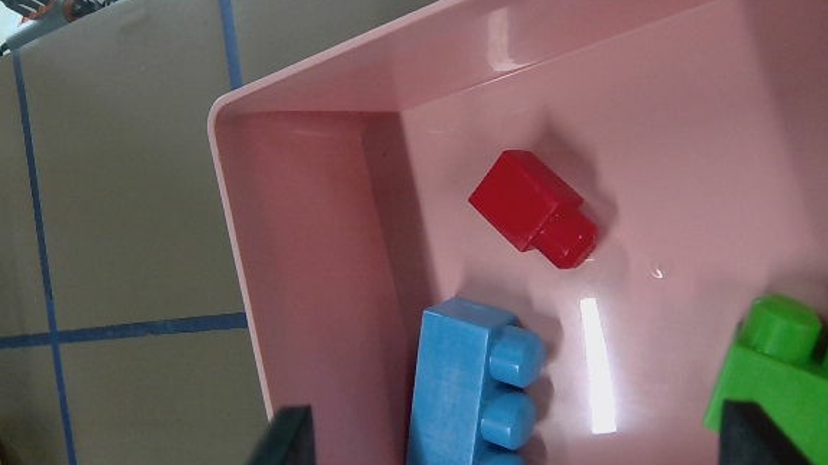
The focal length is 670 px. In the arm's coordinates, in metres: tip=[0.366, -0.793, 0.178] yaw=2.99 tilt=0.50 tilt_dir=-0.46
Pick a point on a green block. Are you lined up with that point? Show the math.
Green block: pixel (808, 386)
Spot straight below the gripper: (661, 310)
Gap right in the image ~ 0.061 m
Gap up in the image ~ -0.021 m
Image right, in the arm's axes = (cos(yaw), sin(yaw)) = (cos(2.99), sin(2.99)) = (-0.989, 0.151)
Image up, in the arm's axes = (-sin(yaw), cos(yaw)) = (-0.151, -0.989)
Move = gap right * image right + gap up * image up = 0.061 * (-0.989, 0.151) + (-0.021) * (-0.151, -0.989) = (-0.057, 0.030) m
Target = tip + move = (0.366, -0.793) + (-0.057, 0.030) = (0.309, -0.763) m
Distance to move = sqrt((-0.057)**2 + 0.030**2) = 0.064 m
Lined up (within 0.02 m)? 0.064 >= 0.02, so no
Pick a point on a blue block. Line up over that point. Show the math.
Blue block: pixel (473, 400)
Spot straight below the gripper: (661, 310)
Gap right in the image ~ -0.085 m
Gap up in the image ~ -0.044 m
Image right, in the arm's axes = (cos(yaw), sin(yaw)) = (cos(2.99), sin(2.99)) = (-0.989, 0.151)
Image up, in the arm's axes = (-sin(yaw), cos(yaw)) = (-0.151, -0.989)
Move = gap right * image right + gap up * image up = -0.085 * (-0.989, 0.151) + (-0.044) * (-0.151, -0.989) = (0.091, 0.031) m
Target = tip + move = (0.366, -0.793) + (0.091, 0.031) = (0.457, -0.762) m
Distance to move = sqrt(0.091**2 + 0.031**2) = 0.096 m
Lined up to begin with (within 0.02 m)? 0.096 >= 0.02, so no
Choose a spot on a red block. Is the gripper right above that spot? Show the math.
Red block: pixel (532, 203)
Spot straight below the gripper: (661, 310)
Gap right in the image ~ -0.048 m
Gap up in the image ~ 0.050 m
Image right, in the arm's axes = (cos(yaw), sin(yaw)) = (cos(2.99), sin(2.99)) = (-0.989, 0.151)
Image up, in the arm's axes = (-sin(yaw), cos(yaw)) = (-0.151, -0.989)
Move = gap right * image right + gap up * image up = -0.048 * (-0.989, 0.151) + 0.050 * (-0.151, -0.989) = (0.040, -0.057) m
Target = tip + move = (0.366, -0.793) + (0.040, -0.057) = (0.406, -0.850) m
Distance to move = sqrt(0.040**2 + (-0.057)**2) = 0.070 m
Lined up (within 0.02 m)? 0.070 >= 0.02, so no
